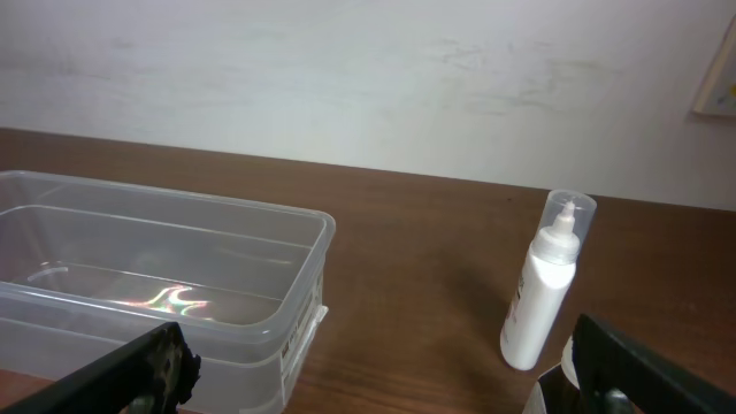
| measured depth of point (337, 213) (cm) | 49.8 |
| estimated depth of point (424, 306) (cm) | 35.1 |
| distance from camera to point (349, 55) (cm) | 55.8 |
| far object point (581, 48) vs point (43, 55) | point (43, 55) |
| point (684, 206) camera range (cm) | 56.5 |
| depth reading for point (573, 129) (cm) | 54.6 |
